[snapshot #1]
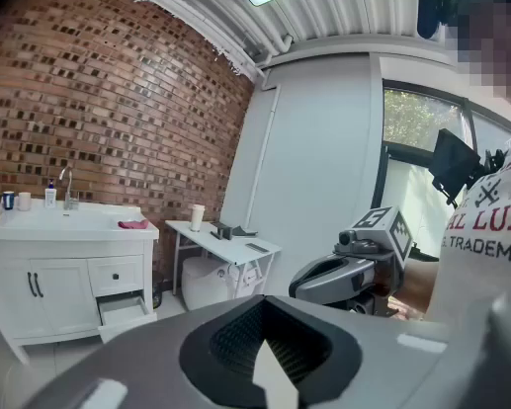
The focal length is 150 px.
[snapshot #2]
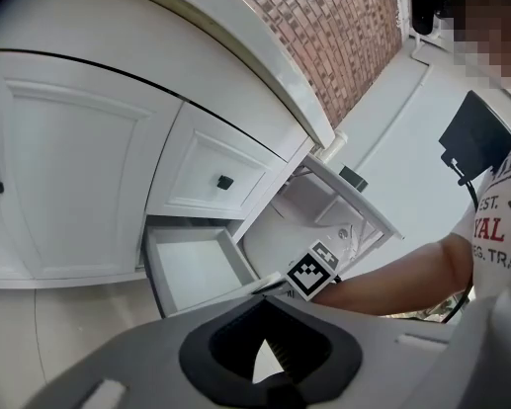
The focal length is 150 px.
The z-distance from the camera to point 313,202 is one hundred twenty-three centimetres.
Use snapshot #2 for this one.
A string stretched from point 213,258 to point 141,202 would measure twenty-six centimetres.
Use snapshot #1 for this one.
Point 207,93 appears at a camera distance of one hundred forty-three centimetres.
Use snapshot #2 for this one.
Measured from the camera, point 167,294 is twenty-four centimetres away.
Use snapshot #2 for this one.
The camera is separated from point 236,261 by forty-four centimetres.
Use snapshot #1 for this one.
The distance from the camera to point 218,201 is one hundred seventy-seven centimetres.
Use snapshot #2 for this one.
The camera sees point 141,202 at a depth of twenty-four centimetres.
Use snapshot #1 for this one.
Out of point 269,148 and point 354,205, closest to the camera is point 354,205.
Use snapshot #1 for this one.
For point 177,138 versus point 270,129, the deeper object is point 270,129.
